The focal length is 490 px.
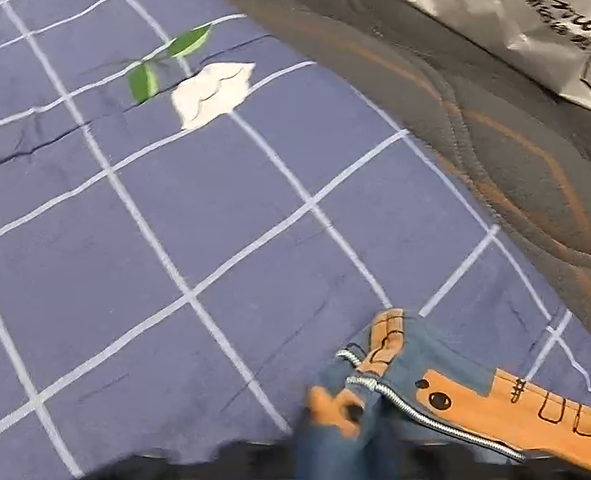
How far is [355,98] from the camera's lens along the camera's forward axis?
0.254 m

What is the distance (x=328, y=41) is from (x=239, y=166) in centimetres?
25.4

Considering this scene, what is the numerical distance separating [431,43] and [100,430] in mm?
498

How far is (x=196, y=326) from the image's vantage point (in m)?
0.170

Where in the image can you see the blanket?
(78, 179)

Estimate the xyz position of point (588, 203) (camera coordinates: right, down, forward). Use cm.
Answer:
(25.8, -4.0, 38.3)

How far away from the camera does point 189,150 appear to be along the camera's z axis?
0.219m

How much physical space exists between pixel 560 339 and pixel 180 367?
177mm

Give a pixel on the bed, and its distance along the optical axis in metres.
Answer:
[570, 192], 0.382 metres

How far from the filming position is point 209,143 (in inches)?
8.80

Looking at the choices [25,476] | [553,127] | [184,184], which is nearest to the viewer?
[25,476]

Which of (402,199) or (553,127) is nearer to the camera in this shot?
(402,199)

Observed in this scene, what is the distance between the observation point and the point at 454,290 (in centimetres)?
20.8

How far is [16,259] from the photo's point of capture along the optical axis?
0.162 meters

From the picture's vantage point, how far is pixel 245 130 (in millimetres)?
231

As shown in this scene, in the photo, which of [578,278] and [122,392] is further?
[578,278]

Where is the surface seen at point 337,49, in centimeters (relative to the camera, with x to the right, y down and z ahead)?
(3.4, -17.0, 41.4)

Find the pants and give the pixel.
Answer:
(472, 409)

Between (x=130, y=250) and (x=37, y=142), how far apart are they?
0.078m

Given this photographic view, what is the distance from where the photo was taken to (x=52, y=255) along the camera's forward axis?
16.9 centimetres
